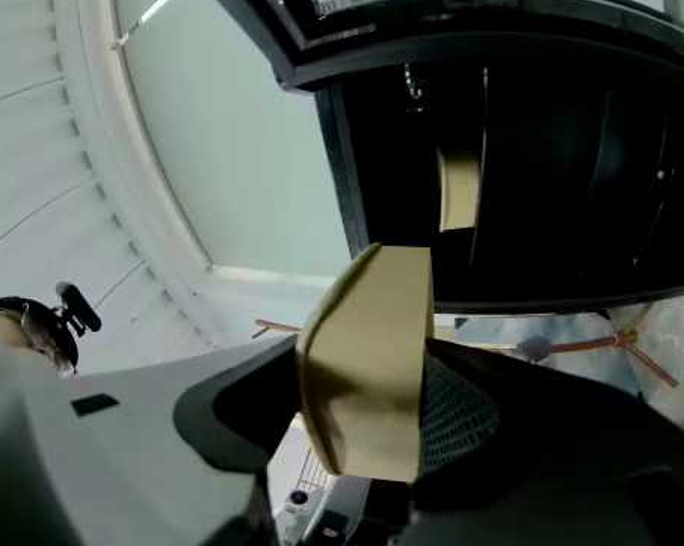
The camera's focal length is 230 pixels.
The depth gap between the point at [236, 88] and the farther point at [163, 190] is 0.50 meters.
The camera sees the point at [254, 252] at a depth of 1.48 meters.
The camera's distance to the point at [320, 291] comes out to 1.35 meters.
